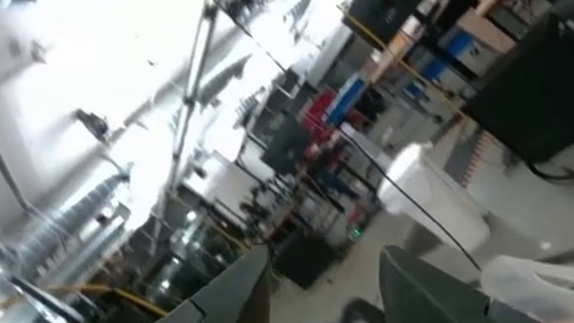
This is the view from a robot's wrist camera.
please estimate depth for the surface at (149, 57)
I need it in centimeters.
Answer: Roughly 440.6 centimeters from the viewpoint.
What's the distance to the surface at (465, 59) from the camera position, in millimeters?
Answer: 3475 millimeters, roughly.
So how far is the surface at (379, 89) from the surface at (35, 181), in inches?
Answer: roughly 140.4 inches
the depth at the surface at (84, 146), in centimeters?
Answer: That's 445.9 centimeters.
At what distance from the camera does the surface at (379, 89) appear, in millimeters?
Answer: Close to 4550 millimeters.
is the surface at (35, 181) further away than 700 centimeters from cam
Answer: No.
